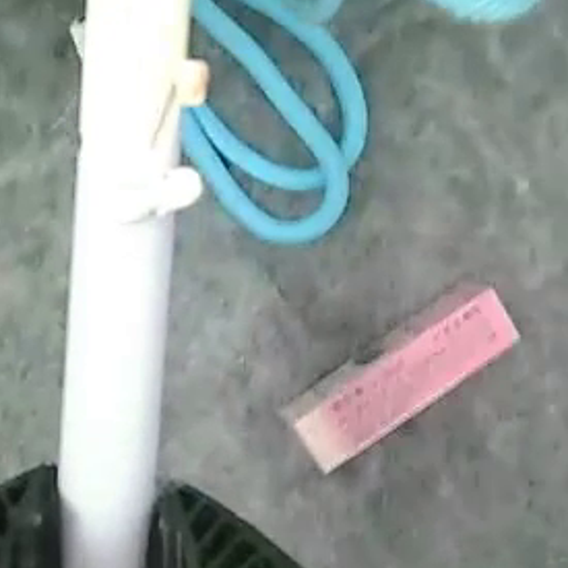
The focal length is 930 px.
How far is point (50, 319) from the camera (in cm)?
22.8
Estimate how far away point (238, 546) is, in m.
0.115
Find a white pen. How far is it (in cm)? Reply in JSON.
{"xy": [127, 170], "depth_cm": 11.3}
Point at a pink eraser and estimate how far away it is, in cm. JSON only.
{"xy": [401, 379], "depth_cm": 22.7}
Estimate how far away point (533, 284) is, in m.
0.237
